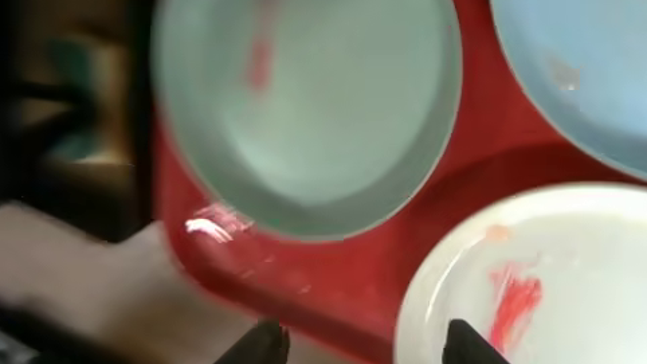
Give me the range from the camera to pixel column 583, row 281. 21.0 centimeters.
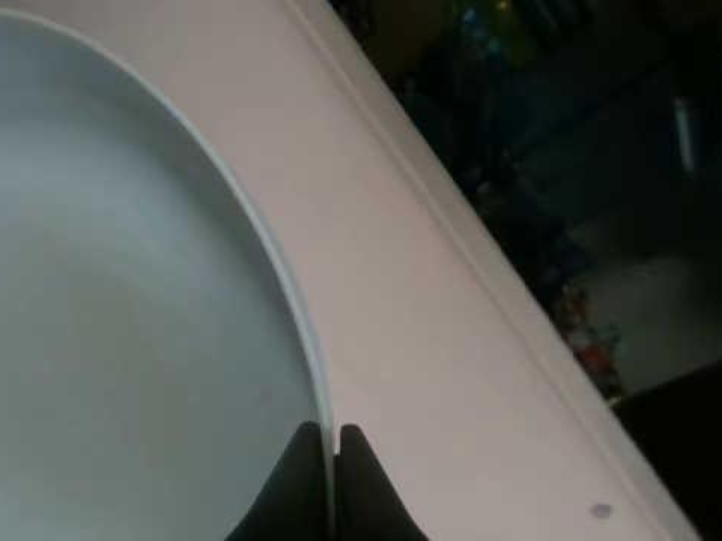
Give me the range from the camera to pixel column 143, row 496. 12.1 centimeters.
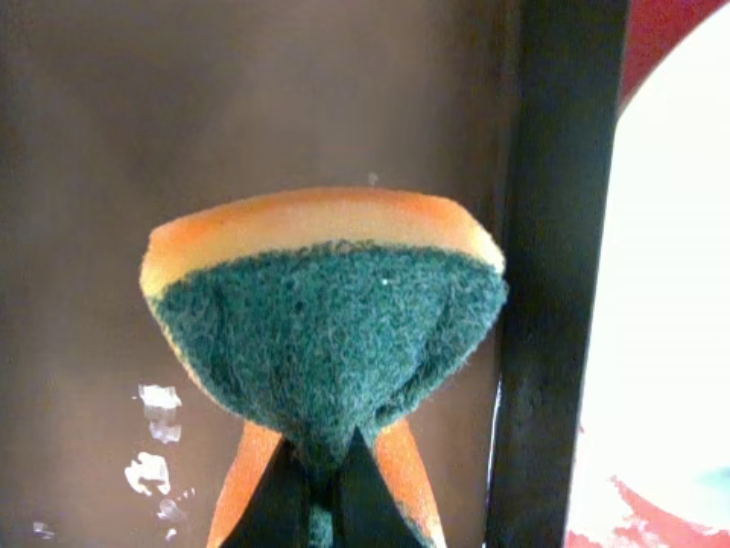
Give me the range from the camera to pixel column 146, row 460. 15.7 centimeters.
